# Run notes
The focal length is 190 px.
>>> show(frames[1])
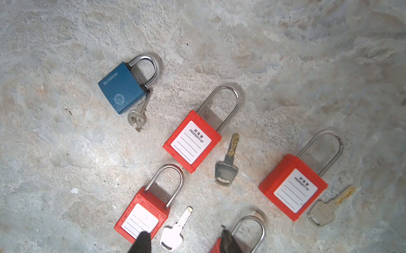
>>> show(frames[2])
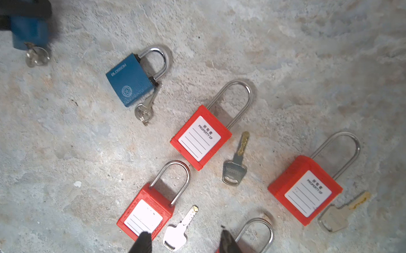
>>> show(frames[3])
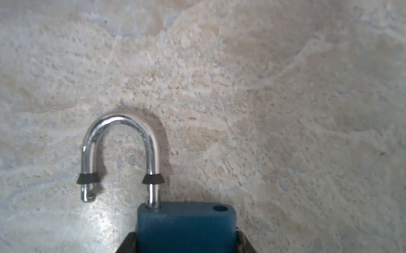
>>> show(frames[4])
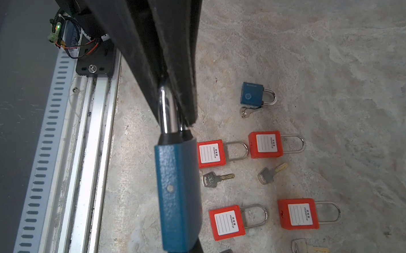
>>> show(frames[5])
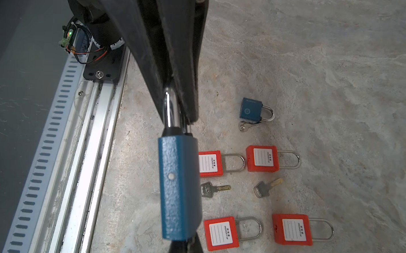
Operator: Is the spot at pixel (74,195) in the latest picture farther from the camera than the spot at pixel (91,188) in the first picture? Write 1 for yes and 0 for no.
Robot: 1
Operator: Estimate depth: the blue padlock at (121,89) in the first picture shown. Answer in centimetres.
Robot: Approximately 18.6 cm.
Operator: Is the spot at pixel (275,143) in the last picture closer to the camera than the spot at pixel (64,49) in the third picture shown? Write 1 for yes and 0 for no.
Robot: 0
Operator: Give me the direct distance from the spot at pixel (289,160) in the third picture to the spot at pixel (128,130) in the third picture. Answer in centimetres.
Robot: Approximately 8.4 cm.
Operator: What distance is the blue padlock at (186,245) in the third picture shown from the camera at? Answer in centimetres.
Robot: Approximately 7.8 cm.
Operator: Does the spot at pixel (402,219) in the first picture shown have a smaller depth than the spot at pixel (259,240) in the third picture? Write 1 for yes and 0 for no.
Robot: 0
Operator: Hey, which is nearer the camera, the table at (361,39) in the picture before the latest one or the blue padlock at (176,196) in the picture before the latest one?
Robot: The blue padlock.
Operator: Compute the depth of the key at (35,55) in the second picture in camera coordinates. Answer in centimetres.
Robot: Approximately 18.7 cm.
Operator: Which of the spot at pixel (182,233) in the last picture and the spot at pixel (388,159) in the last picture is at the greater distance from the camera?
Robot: The spot at pixel (388,159) in the last picture.
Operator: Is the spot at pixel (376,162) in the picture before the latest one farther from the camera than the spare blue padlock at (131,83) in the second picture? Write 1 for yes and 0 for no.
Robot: 1
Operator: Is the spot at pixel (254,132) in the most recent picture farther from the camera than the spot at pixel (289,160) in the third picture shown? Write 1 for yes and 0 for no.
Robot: 1
